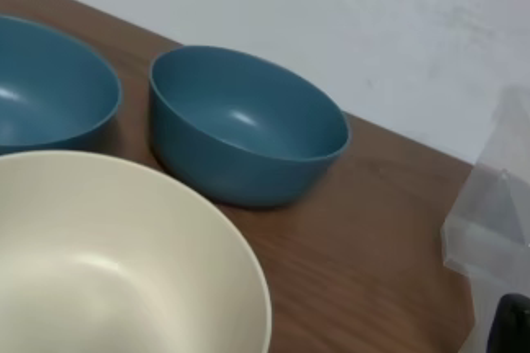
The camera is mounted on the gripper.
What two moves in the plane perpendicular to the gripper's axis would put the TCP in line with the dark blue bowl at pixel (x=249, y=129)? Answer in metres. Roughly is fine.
0.02 right, 0.14 down
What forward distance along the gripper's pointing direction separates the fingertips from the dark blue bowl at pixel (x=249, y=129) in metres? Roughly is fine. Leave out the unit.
0.38
